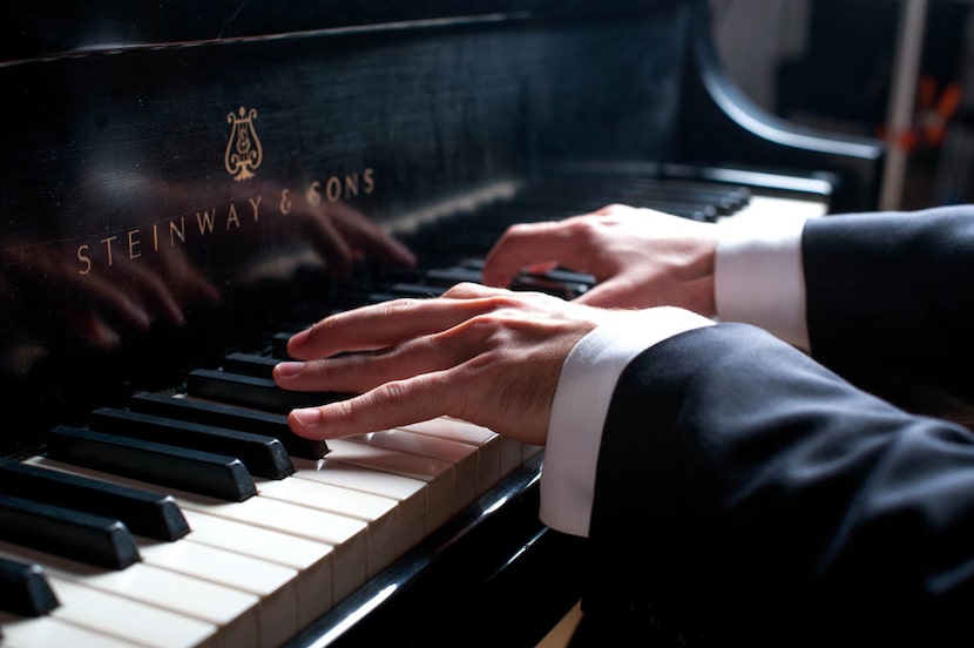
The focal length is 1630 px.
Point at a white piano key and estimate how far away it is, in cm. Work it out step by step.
Position in the image: (274, 520)
Opposite edges: (32, 459), (363, 553)
Size in the image = √((363 − 32)² + (553 − 459)²) = 344 px
Real size ≈ 12.3 cm
Depth = focal length × real size / size in the image = 1630 × 12.3 / 344 = 58.3 cm
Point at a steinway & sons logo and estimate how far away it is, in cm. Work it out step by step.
Position in the image: (230, 209)
Opposite edges: (75, 258), (369, 167)
Size in the image = √((369 − 75)² + (258 − 167)²) = 308 px
Real size ≈ 13.7 cm
Depth = focal length × real size / size in the image = 1630 × 13.7 / 308 = 72.5 cm
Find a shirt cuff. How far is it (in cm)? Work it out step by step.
Position in the image: (594, 407)
Opposite edges: (542, 520), (641, 311)
Size in the image = √((641 − 542)² + (520 − 311)²) = 231 px
Real size ≈ 8.9 cm
Depth = focal length × real size / size in the image = 1630 × 8.9 / 231 = 62.8 cm
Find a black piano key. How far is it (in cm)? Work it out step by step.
Position in the image: (153, 463)
Opposite edges: (47, 439), (256, 486)
Size in the image = √((256 − 47)² + (486 − 439)²) = 214 px
Real size ≈ 8.0 cm
Depth = focal length × real size / size in the image = 1630 × 8.0 / 214 = 60.9 cm
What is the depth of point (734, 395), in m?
0.585
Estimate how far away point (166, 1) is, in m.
0.658
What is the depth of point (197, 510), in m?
0.589
